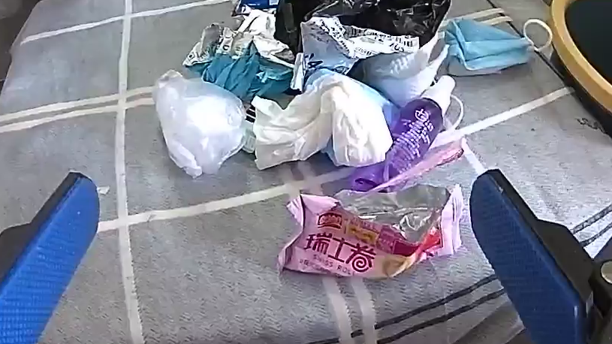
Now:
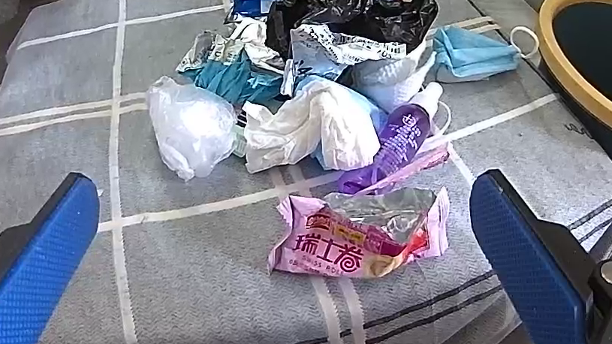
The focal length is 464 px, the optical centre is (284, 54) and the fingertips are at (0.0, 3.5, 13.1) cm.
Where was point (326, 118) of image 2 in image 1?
[337, 113]
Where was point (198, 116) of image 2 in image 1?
[206, 112]
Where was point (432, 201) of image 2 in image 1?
[446, 199]
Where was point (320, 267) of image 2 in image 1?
[331, 267]
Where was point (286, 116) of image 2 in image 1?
[296, 111]
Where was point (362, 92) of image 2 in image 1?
[373, 86]
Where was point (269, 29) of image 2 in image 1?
[278, 21]
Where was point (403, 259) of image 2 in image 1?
[416, 258]
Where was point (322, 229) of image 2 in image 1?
[333, 227]
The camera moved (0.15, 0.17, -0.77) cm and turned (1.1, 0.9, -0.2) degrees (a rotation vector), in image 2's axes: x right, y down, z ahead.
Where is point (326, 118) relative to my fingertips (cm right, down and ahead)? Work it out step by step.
In image 1: (337, 113)
Lens distortion: small
With the camera's turn undone = (337, 113) rotated by (-1.1, -0.9, 0.2) degrees = (330, 122)
Disparity in x = 330 − 326 = 4 px, too small to triangulate
Depth ≈ 28.6 cm
Right of the camera = (x − centre x) × depth ÷ focal length = (326 − 284) × 28.6 ÷ 464 = 2.6 cm
Down from the camera = (y − centre y) × depth ÷ focal length = (118 − 54) × 28.6 ÷ 464 = 3.9 cm
Offset = (right, down, depth) − fingertips = (2.6, 3.9, 28.6) − (0.0, 3.5, 13.1) = (2.6, 0.4, 15.5) cm
Between the fingers? no
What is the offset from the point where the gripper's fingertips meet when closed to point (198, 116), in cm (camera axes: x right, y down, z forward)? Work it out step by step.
In image 1: (206, 112)
Lens distortion: small
With the camera's turn undone = (206, 112) rotated by (-1.1, -0.9, 0.2) degrees = (198, 121)
Disparity in y = 121 − 116 = 5 px, too small to triangulate
Depth ≈ 29.6 cm
Right of the camera ≈ -5.6 cm
Down from the camera ≈ 4.1 cm
Offset = (right, down, depth) − fingertips = (-5.6, 4.1, 29.6) − (0.0, 3.5, 13.1) = (-5.6, 0.6, 16.5) cm
Between the fingers? no
